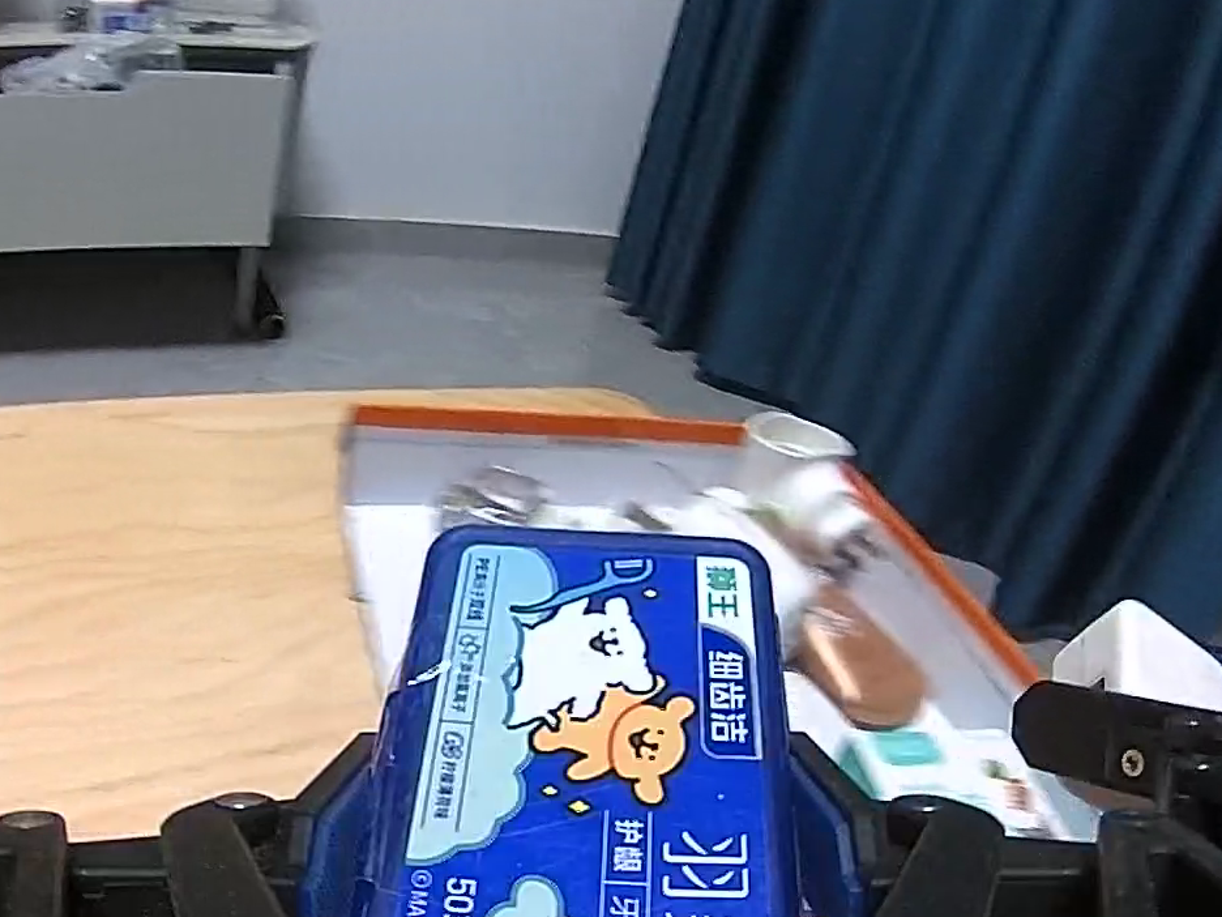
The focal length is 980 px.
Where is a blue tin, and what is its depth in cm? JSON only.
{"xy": [577, 775], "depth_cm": 12.9}
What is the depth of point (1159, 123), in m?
0.939
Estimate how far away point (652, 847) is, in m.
0.122
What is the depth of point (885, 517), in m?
0.424
